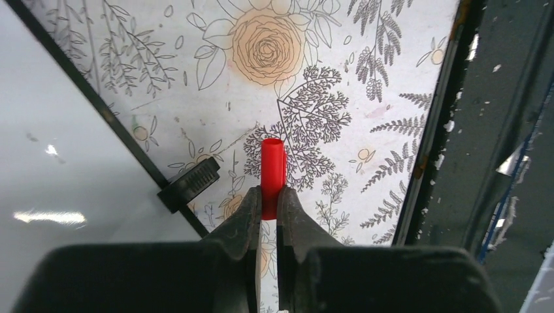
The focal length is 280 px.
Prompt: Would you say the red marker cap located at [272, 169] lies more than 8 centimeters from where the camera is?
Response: yes

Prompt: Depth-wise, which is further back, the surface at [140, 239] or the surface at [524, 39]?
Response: the surface at [524, 39]

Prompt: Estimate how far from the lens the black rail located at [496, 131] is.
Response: 19.2 centimeters

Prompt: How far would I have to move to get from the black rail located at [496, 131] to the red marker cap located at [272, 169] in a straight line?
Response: 16.5 centimeters

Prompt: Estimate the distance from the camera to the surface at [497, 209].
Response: 21.3 centimeters

